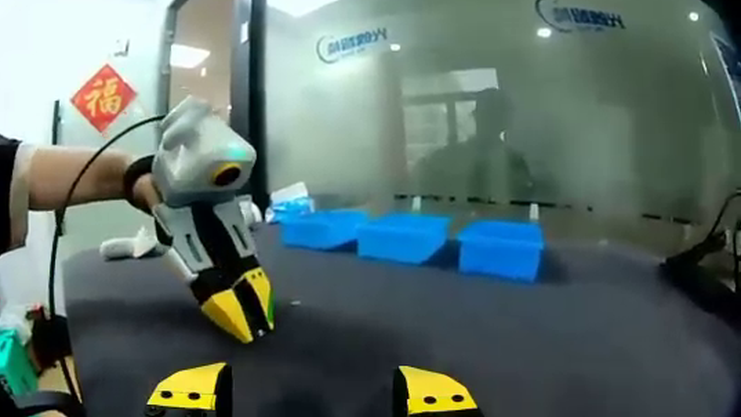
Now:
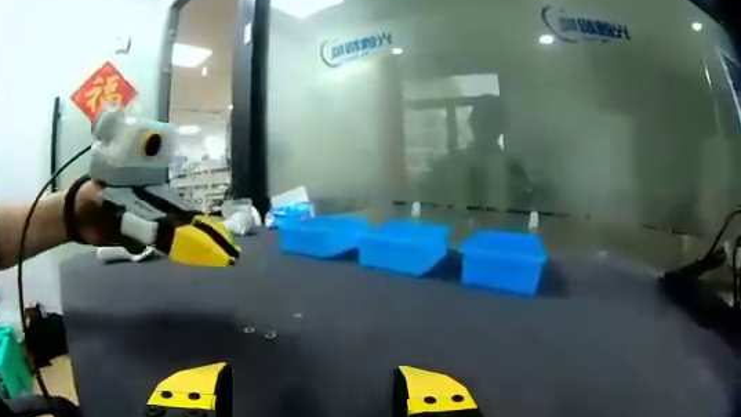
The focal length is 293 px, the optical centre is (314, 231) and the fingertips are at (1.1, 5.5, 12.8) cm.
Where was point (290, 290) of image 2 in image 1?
[290, 282]
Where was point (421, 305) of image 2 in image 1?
[420, 294]
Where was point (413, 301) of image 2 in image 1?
[412, 290]
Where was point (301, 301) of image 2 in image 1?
[300, 291]
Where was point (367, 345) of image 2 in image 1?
[366, 338]
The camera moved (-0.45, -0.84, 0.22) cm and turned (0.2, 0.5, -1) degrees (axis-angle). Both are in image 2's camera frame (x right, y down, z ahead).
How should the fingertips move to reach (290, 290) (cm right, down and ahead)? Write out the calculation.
Same point in image 1: (290, 282)
Lens distortion: small
Without the rotation = (290, 282) rotated by (-0.2, -0.5, 1) degrees = (287, 283)
Parallax in y = 283 - 290 = -7 px, too small to triangulate
Depth ≈ 36.5 cm
Right of the camera ≈ -3.0 cm
Down from the camera ≈ 7.5 cm
Offset = (right, down, depth) - fingertips = (-3.0, 7.5, 36.5) - (1.1, 5.5, 12.8) = (-4.1, 2.0, 23.7) cm
Between the fingers? no
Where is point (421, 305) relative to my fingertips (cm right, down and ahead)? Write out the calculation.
Same point in image 1: (420, 294)
Lens distortion: small
Without the rotation = (420, 294) rotated by (-0.2, -0.5, 1) degrees = (416, 297)
Parallax in y = 297 - 305 = -8 px, too small to triangulate
Depth ≈ 30.3 cm
Right of the camera ≈ 11.9 cm
Down from the camera ≈ 8.3 cm
Offset = (right, down, depth) - fingertips = (11.9, 8.3, 30.3) - (1.1, 5.5, 12.8) = (10.8, 2.8, 17.5) cm
Between the fingers? no
